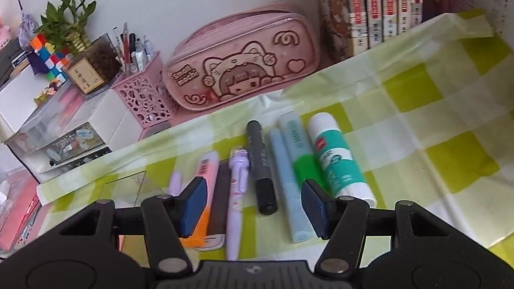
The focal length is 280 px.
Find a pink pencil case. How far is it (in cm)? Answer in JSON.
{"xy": [237, 55], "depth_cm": 36.2}
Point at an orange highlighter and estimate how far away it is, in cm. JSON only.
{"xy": [209, 160], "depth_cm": 29.7}
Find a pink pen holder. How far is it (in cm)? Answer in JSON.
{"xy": [143, 92], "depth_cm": 42.3}
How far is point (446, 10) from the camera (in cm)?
28.6
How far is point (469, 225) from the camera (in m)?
0.14
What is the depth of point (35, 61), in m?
0.37
